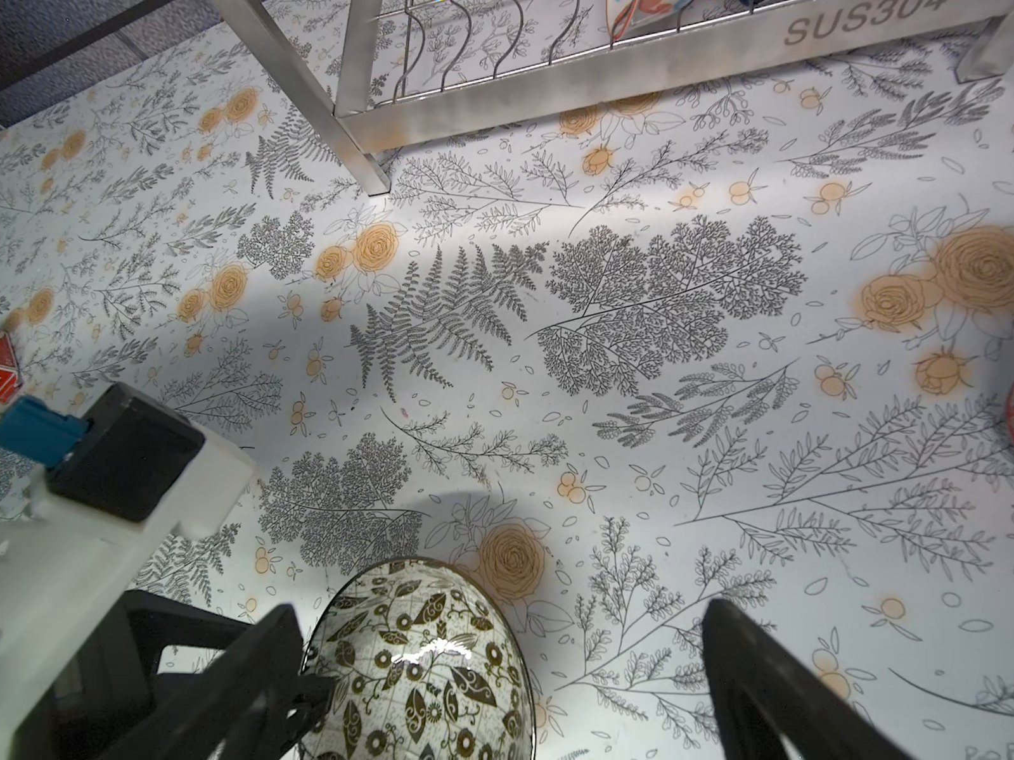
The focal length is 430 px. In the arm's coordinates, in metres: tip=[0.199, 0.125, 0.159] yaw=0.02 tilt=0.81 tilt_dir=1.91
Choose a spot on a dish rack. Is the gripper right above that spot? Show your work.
Dish rack: pixel (685, 51)
Spot straight below the gripper: (587, 565)
Offset right in the image ≈ 0.074 m
Offset up in the image ≈ 0.250 m
Image right, in the arm's axes = (cos(yaw), sin(yaw)) = (cos(0.02), sin(0.02)) = (1.000, 0.020)
Image up, in the arm's axes = (-sin(yaw), cos(yaw)) = (-0.020, 1.000)
Move = offset right * image right + offset up * image up = 0.074 * (1.000, 0.020) + 0.250 * (-0.020, 1.000) = (0.069, 0.251) m
Goal = tip + move = (0.199, 0.125) + (0.069, 0.251) = (0.268, 0.376) m
Length of the move = sqrt(0.069^2 + 0.251^2) = 0.260 m
Lined up (within 0.02 m)? 0.260 >= 0.02, so no
